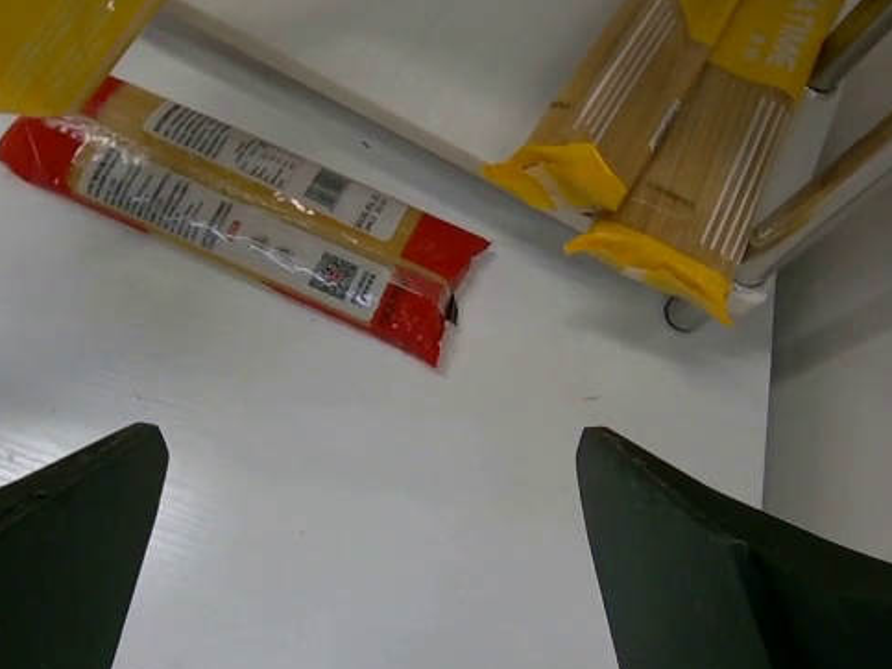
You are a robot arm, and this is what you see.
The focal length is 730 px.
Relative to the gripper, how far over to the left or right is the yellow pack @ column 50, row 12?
14.3 centimetres to the left
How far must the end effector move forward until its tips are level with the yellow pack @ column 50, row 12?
22.3 centimetres
